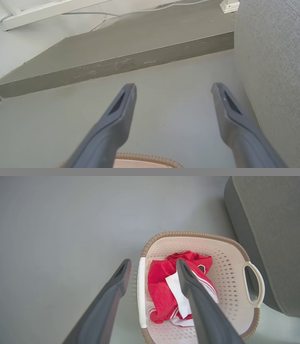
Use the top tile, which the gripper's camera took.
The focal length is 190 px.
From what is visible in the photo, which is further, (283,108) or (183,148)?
(183,148)

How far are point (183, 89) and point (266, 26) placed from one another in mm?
352

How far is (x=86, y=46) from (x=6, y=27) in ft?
0.962

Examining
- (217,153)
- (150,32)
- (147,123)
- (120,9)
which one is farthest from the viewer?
(120,9)

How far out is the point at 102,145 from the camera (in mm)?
74

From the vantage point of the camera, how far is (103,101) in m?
0.660

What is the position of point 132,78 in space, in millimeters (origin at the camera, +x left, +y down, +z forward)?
(62, -19, 692)

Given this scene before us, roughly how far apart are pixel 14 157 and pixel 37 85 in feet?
0.907

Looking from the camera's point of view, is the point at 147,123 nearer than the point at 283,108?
No

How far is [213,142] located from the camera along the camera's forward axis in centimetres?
45.0

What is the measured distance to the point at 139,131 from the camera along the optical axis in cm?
53.8

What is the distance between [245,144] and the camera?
0.229ft

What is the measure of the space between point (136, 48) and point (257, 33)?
459 millimetres

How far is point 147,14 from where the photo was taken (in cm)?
84.0

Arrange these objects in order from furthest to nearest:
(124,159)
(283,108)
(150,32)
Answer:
(150,32) > (124,159) > (283,108)

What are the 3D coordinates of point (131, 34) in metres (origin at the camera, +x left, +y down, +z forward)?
(0.072, -0.191, 0.751)

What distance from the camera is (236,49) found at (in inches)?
15.85

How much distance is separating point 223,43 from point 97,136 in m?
0.622

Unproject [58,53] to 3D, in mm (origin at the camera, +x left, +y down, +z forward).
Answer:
(378, -128, 828)

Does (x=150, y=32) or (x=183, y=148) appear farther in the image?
(x=150, y=32)

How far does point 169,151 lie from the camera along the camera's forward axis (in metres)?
0.473

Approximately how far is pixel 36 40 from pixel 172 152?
0.748 m

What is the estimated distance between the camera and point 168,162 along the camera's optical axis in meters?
0.314
